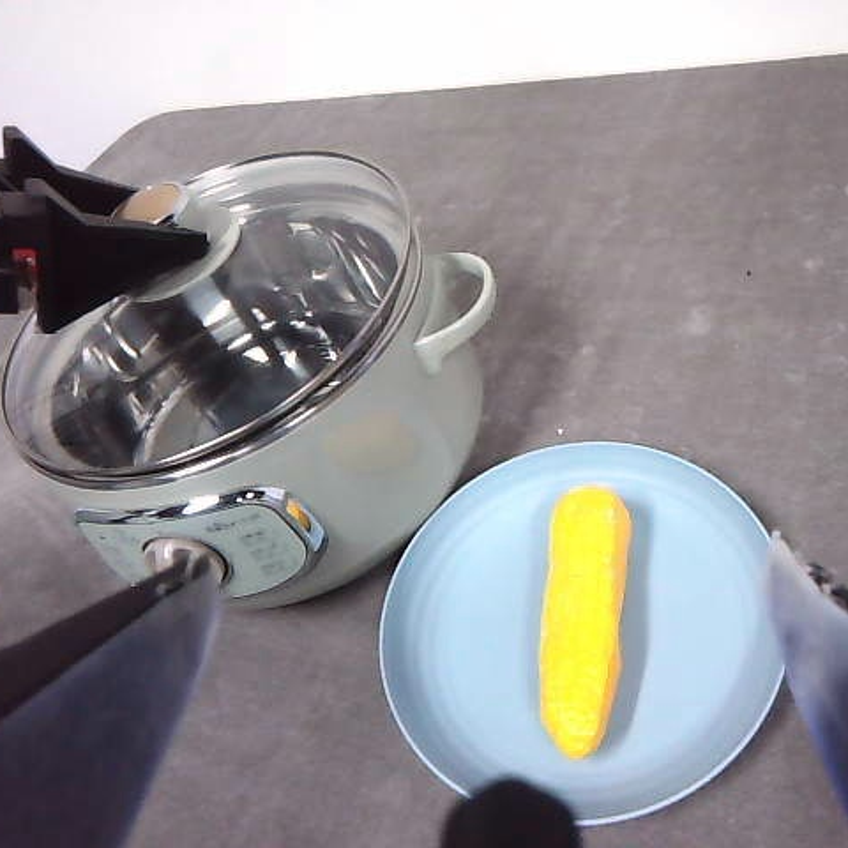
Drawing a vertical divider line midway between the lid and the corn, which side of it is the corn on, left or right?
right

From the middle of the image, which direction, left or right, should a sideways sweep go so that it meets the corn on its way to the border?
right

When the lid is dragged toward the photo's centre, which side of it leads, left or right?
right

